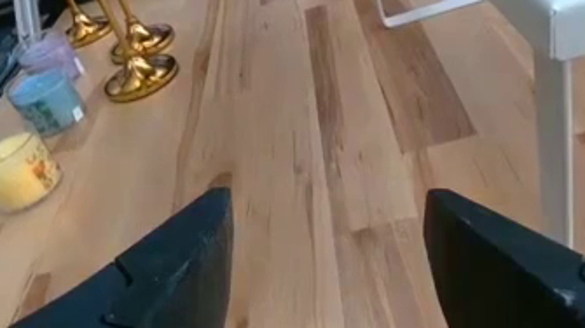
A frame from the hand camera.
After giving the photo a quarter turn to the right, is the gripper above or below the blue candle at 42,95?
Options: above | below
below
If only the left half of the picture were blacked out, would the white perforated metal stand at 392,21 be mostly blacked out too?
Options: no | yes
no
Where should a robot be, left or right of the white perforated metal stand at 392,21, to pull it away from the side edge of the picture it's nearest?
Options: left | right
left
